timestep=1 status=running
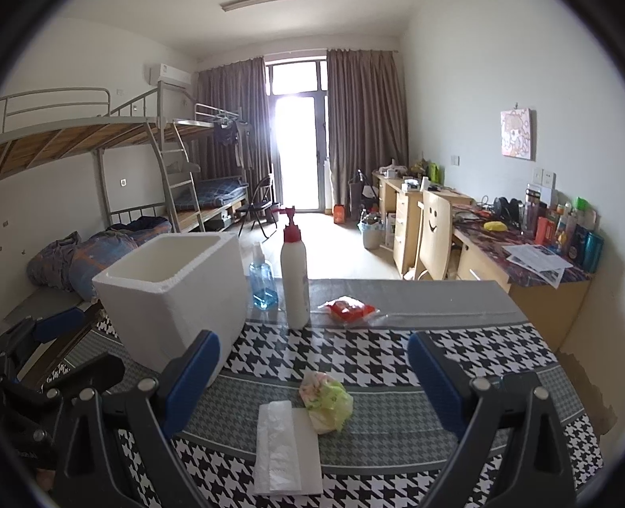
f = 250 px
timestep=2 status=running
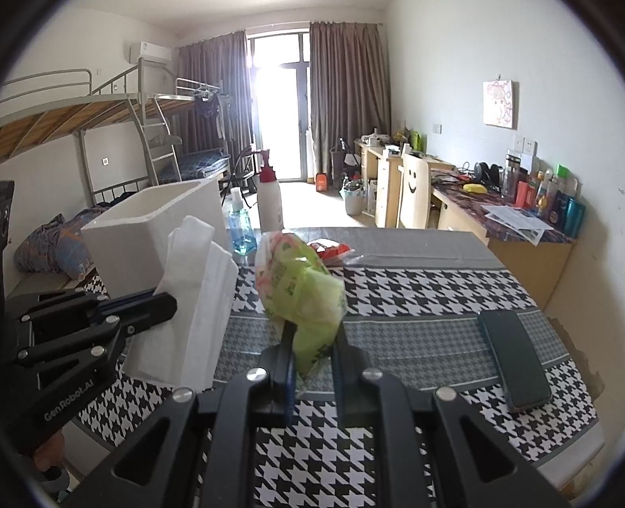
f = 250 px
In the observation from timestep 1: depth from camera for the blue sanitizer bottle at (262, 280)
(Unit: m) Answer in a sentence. From the look of it, the blue sanitizer bottle at (262, 280) is 0.432 meters from the camera.
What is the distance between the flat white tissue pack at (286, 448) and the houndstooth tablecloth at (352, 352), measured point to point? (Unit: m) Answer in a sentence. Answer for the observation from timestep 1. The straight-line distance between the flat white tissue pack at (286, 448) and the houndstooth tablecloth at (352, 352) is 0.176 meters.
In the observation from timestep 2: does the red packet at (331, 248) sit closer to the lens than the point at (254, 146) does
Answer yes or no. Yes.
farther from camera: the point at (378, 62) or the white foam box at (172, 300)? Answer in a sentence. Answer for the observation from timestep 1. Checking the point at (378, 62) against the white foam box at (172, 300), the farther from the camera turns out to be the point at (378, 62).
